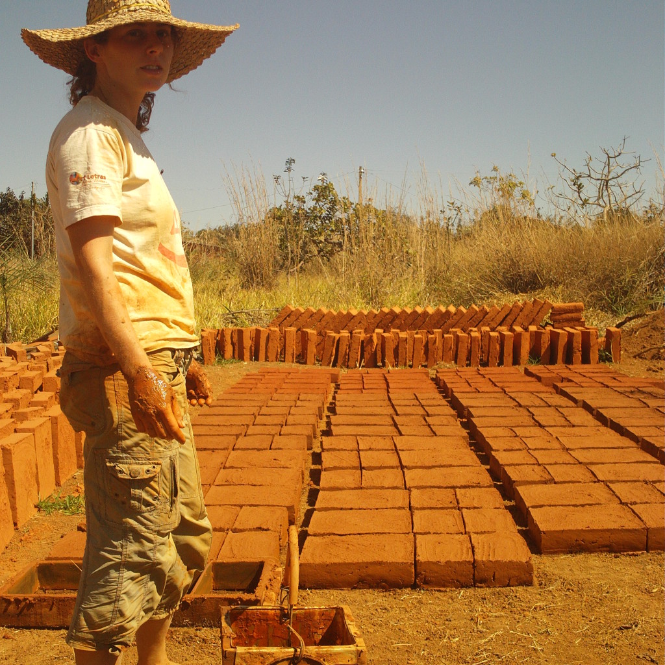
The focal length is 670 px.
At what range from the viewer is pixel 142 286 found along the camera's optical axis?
1.81 meters

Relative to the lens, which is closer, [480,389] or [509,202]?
[480,389]

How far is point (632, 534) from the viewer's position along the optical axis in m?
2.97

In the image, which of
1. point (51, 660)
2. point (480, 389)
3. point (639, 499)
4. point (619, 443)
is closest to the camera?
point (51, 660)

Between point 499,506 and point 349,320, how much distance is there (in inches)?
192

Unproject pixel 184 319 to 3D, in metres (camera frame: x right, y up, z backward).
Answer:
(-0.43, 0.04, -1.93)

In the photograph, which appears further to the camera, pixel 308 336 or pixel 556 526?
pixel 308 336

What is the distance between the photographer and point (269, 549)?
2.83 meters

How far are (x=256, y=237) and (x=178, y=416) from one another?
10430 millimetres

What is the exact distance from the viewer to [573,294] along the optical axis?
9.59m

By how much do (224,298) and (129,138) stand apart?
9.01 metres

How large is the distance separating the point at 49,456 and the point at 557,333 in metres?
5.13

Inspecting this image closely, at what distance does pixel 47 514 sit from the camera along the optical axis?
11.5 ft

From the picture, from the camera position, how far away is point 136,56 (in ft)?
5.99

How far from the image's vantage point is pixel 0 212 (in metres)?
18.3

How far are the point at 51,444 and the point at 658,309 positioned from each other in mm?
7564

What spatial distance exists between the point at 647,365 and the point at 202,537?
6149mm

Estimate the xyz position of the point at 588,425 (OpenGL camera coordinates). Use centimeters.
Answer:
(173, -63, -450)

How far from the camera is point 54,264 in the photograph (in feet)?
34.7

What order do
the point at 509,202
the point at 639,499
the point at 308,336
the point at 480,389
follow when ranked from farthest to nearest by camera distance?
the point at 509,202 > the point at 308,336 > the point at 480,389 > the point at 639,499

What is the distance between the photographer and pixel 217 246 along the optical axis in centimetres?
1606

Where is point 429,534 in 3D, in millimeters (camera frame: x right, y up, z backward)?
(433, -900, -2969)

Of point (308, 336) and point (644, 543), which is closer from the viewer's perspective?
point (644, 543)
